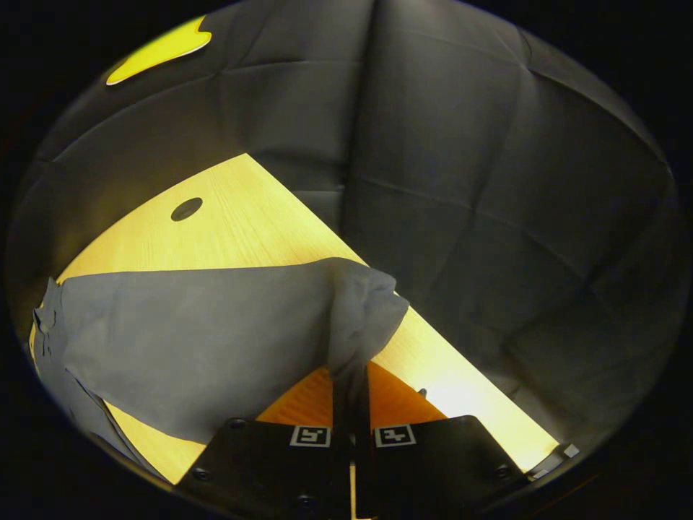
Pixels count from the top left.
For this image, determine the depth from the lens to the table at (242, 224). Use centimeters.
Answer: Looks like 26.7 cm.
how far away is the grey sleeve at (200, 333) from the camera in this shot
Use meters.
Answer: The depth is 0.148 m.
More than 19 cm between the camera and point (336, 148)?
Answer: yep
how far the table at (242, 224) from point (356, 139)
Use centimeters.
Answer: Around 33.0 cm, point to point.
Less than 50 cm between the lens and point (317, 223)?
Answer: yep
